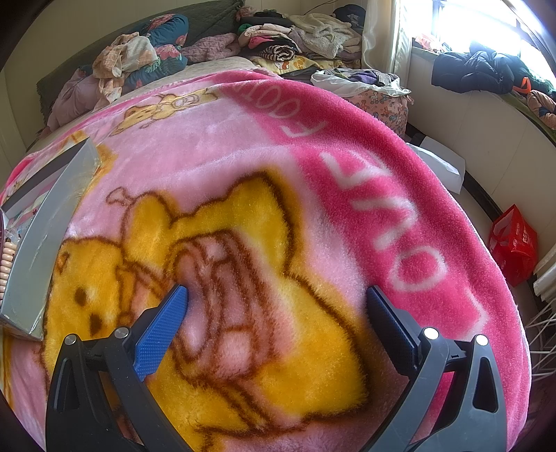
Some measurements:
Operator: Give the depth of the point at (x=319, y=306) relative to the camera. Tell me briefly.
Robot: The camera is separated from the point at (x=319, y=306) by 8.5 centimeters.
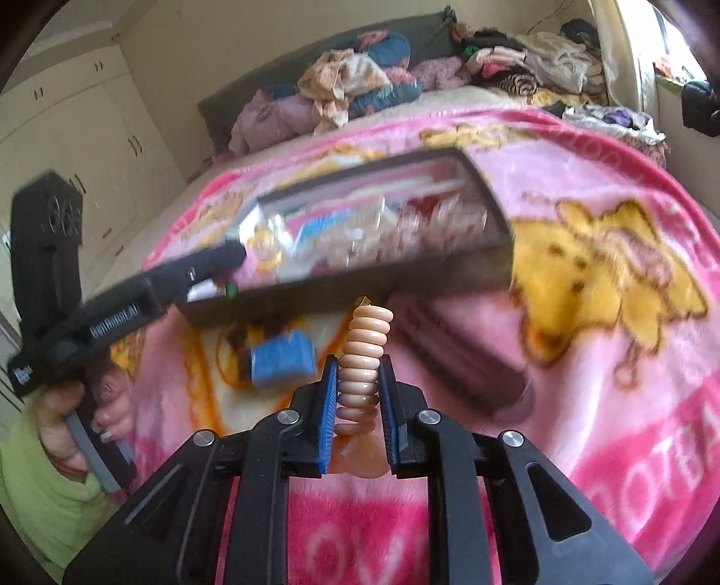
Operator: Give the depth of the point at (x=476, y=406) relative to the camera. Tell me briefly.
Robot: The camera is separated from the point at (x=476, y=406) by 12.8 centimeters.
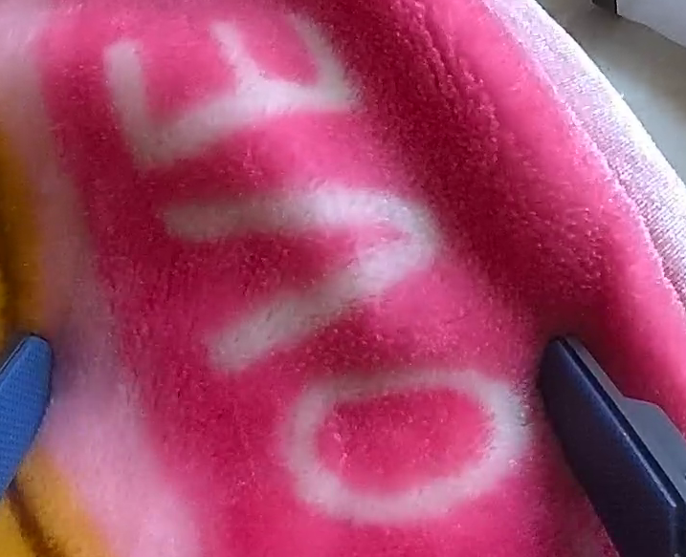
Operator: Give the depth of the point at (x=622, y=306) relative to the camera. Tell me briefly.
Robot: The camera is separated from the point at (x=622, y=306) by 9.2 centimeters.
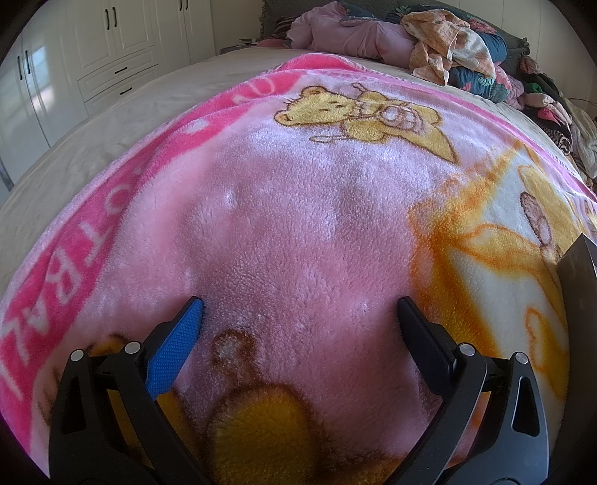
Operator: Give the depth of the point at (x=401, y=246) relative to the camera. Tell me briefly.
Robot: The camera is separated from the point at (x=401, y=246) by 11.0 centimeters.
